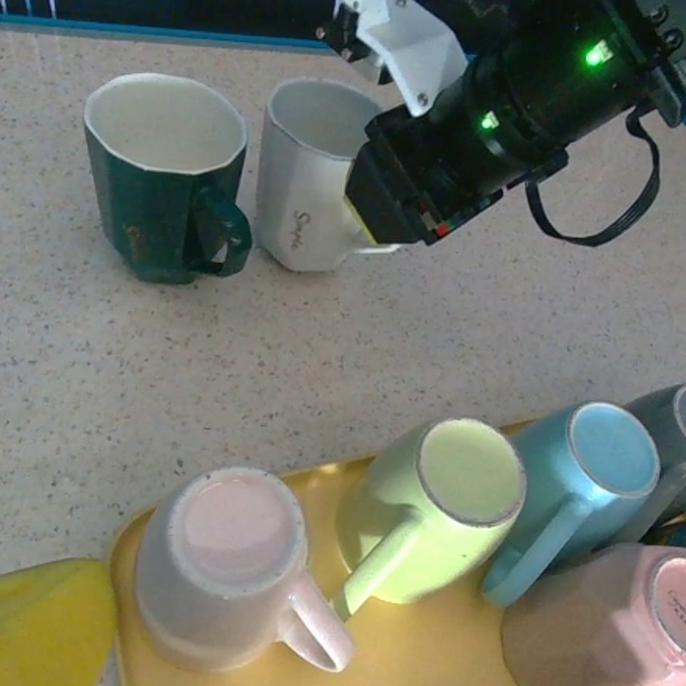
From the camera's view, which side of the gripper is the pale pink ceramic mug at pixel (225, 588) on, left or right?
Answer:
left
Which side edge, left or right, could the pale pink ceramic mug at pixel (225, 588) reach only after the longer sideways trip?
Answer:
right
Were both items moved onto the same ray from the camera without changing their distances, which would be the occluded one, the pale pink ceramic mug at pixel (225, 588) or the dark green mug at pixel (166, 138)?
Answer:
the dark green mug
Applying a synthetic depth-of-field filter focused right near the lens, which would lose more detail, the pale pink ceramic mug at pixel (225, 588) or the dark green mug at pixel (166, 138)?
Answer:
the dark green mug
